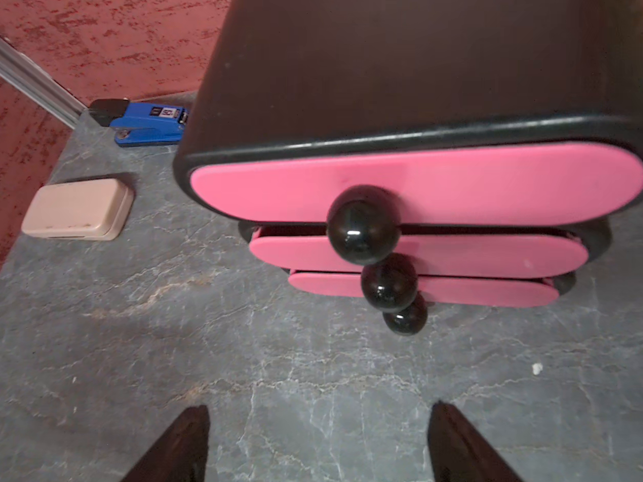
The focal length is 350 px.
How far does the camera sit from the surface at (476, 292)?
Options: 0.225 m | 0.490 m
0.225 m
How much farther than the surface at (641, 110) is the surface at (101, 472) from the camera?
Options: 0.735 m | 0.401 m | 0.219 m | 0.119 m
0.219 m
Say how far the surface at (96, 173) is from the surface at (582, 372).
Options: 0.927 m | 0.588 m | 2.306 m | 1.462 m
0.588 m
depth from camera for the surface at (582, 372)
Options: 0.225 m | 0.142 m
0.225 m
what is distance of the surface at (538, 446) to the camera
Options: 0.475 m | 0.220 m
0.220 m
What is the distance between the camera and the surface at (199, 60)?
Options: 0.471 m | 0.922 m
0.471 m
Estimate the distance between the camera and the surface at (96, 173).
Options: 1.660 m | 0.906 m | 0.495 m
0.495 m
